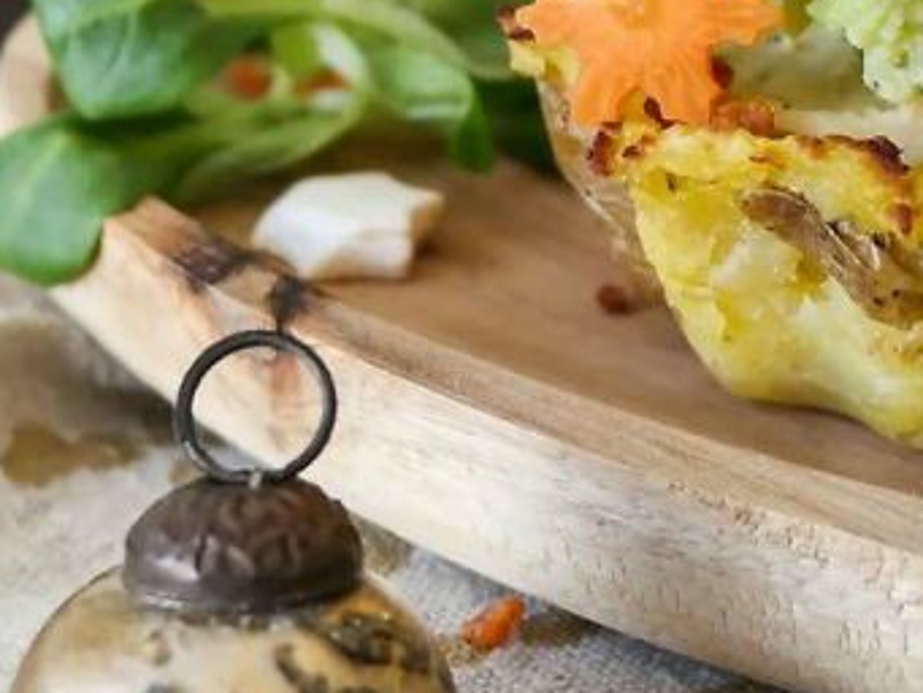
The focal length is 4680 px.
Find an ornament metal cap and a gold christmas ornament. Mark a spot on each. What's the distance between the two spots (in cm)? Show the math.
Ornament metal cap: pixel (244, 515), depth ≈ 42.6 cm
Gold christmas ornament: pixel (234, 634), depth ≈ 42.2 cm
Difference in the image plane ≈ 1.0 cm
Depth difference = 42.6 − 42.2 = 0.4 cm
Distance = √(difference in the image plane² + depth difference²) = √(1.0² + 0.4²) = 1.1 cm
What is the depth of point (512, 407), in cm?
47.2
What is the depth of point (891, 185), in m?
0.463
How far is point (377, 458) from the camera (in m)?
0.480
